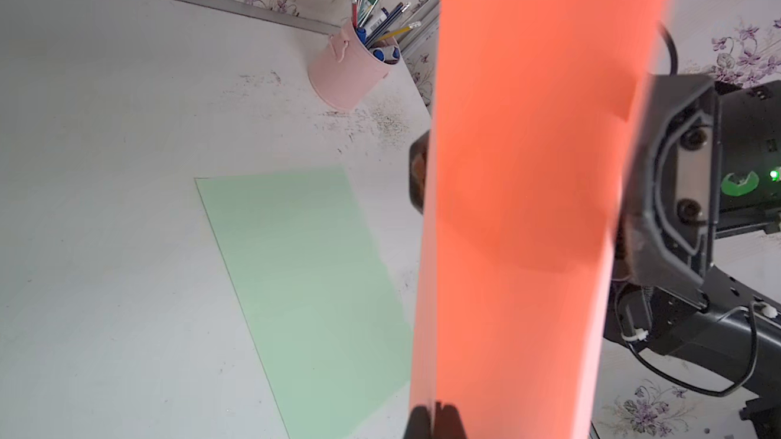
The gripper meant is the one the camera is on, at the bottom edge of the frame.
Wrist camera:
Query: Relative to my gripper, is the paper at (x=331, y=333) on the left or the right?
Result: Left, judging by the image.
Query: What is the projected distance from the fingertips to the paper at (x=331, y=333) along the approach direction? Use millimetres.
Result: I'd say 286 mm.
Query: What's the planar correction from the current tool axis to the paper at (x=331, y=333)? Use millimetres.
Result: You'd move 123 mm left and 252 mm down.
